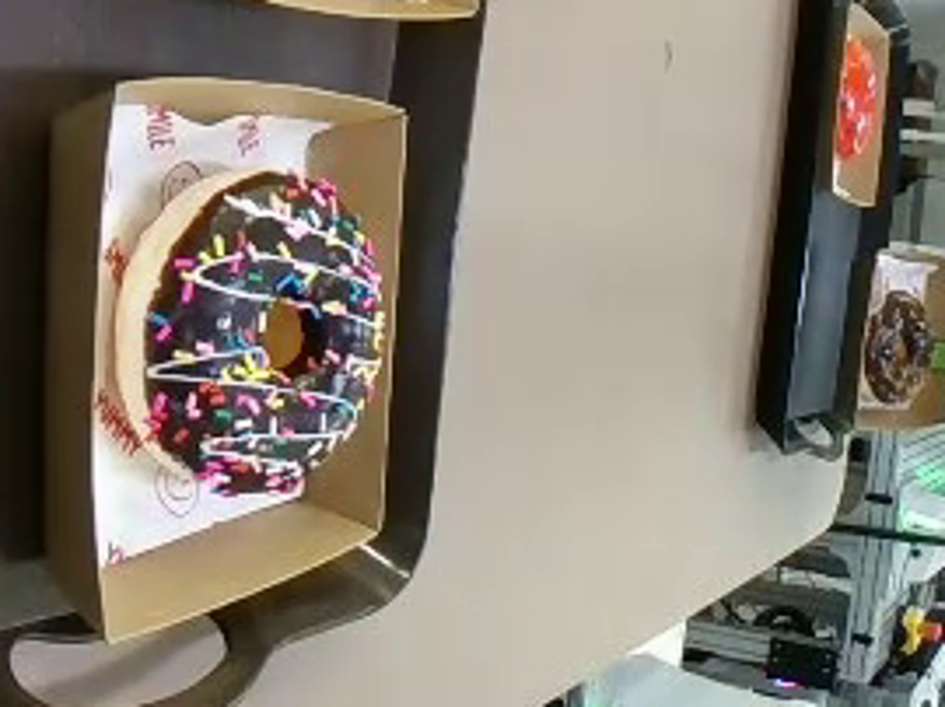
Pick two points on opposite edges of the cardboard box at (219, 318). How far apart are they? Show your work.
Real size ≈ 15.0 cm
Edge pixels: (205, 611), (231, 83)
Apparent size = √((231 - 205)² + (611 - 83)²) = 529 px
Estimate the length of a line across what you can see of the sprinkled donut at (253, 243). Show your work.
Real size ≈ 9.1 cm
Edge pixels: (248, 173), (248, 491)
Apparent size = 491 - 173 = 318 px
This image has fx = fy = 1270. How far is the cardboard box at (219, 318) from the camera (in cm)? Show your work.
Distance = focal length · real size / apparent size = 1270 · 15.0 / 529 = 36.0 cm
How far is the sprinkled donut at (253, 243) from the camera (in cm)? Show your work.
Distance = focal length · real size / apparent size = 1270 · 9.1 / 318 = 36.3 cm
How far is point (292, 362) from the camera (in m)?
0.363
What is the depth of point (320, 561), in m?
0.392
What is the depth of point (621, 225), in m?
0.655
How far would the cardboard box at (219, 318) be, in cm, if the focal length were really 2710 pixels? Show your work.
Distance = focal length · real size / apparent size = 2710 · 15.0 / 529 = 76.8 cm
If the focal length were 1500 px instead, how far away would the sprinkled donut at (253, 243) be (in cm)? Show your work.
Distance = focal length · real size / apparent size = 1500 · 9.1 / 318 = 42.9 cm
